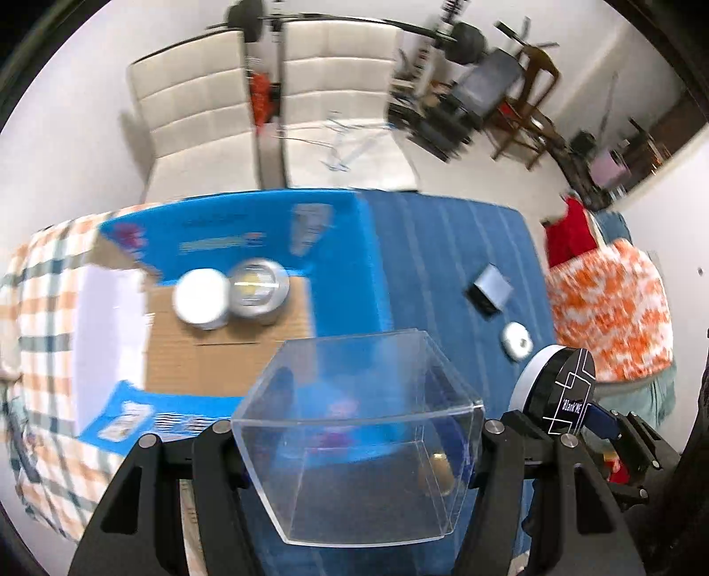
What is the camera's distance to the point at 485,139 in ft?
5.53

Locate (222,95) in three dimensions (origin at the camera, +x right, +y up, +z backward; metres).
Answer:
(-0.449, 0.684, -0.626)

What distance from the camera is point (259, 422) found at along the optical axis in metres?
0.07

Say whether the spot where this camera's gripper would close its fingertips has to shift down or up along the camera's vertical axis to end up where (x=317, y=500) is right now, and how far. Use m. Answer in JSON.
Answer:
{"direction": "down", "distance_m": 0.034}

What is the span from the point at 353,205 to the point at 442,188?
4.485 ft

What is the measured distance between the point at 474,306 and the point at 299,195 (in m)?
0.29

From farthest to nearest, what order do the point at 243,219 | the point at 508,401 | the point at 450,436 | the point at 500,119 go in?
the point at 500,119 → the point at 508,401 → the point at 243,219 → the point at 450,436

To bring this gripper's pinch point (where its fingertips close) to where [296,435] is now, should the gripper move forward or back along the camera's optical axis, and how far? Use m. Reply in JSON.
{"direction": "back", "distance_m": 0.061}

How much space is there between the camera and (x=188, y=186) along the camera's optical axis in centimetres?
70.7

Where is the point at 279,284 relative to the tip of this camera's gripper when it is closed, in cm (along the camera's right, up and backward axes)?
(-8.3, 5.3, -15.2)

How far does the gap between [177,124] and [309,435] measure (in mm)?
1072

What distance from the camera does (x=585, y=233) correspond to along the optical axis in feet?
3.71

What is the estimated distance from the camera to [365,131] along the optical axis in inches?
34.24

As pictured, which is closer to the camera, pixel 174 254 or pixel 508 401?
pixel 174 254

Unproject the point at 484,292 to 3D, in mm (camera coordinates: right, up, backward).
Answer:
(184, 13, -364)

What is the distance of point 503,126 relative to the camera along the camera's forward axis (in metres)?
1.76

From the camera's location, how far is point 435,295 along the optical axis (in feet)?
1.24

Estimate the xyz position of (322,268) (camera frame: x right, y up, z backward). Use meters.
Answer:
(-0.041, 0.039, -0.320)

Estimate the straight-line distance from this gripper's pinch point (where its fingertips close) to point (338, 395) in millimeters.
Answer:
49

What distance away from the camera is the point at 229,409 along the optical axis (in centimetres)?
26.6

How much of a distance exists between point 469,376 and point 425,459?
0.32 m

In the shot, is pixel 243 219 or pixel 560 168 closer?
pixel 243 219

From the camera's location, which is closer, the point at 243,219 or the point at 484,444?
the point at 484,444

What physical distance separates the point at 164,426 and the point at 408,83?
225.4 cm

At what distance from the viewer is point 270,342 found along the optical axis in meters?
0.32

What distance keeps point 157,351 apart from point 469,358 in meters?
0.43

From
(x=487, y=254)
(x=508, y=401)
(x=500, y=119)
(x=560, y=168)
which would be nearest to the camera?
(x=508, y=401)
